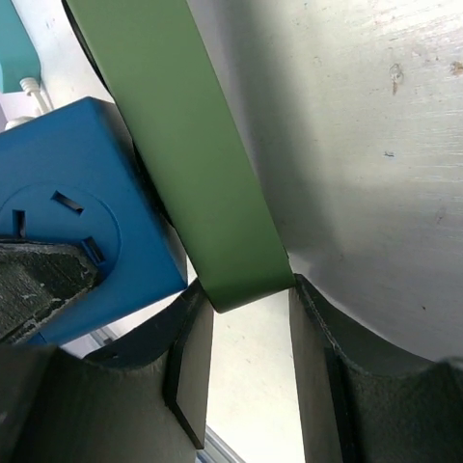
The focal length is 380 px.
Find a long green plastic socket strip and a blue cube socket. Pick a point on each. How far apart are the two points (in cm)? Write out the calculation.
Long green plastic socket strip: at (148, 52), depth ~ 10.1 cm
Blue cube socket: at (55, 178), depth ~ 9.5 cm
Offset in the image plane ~ 4.1 cm
Depth offset = 10.1 - 9.5 = 0.6 cm
Straight-line distance = sqrt(offset in the image plane**2 + depth offset**2) = sqrt(4.1**2 + 0.6**2) = 4.1 cm
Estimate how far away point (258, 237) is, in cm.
11.9
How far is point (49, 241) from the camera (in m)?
0.099
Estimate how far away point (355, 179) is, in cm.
11.9
